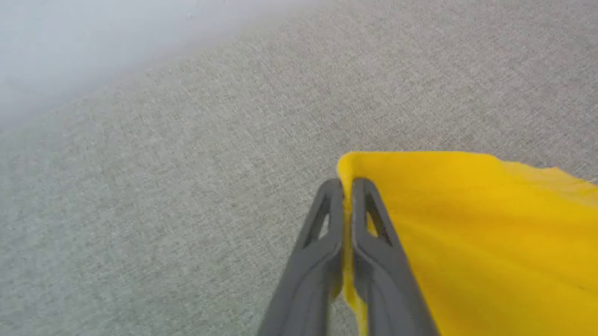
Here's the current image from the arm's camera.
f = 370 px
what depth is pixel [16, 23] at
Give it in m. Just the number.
0.292
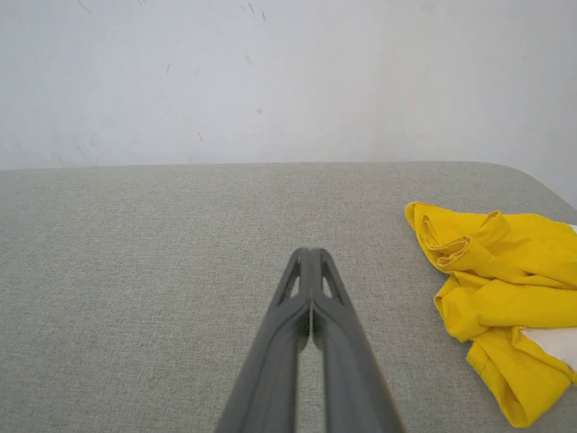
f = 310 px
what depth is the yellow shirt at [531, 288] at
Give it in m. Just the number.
0.212
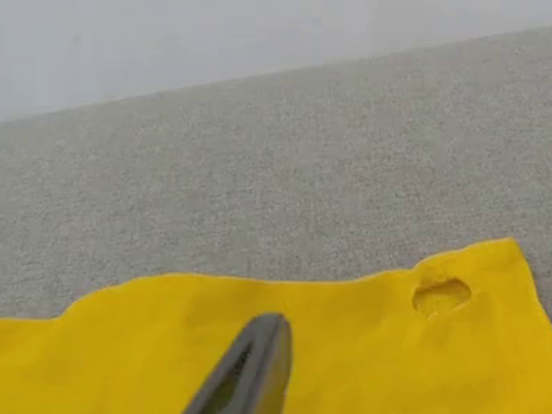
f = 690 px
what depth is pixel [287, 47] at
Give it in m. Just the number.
0.597
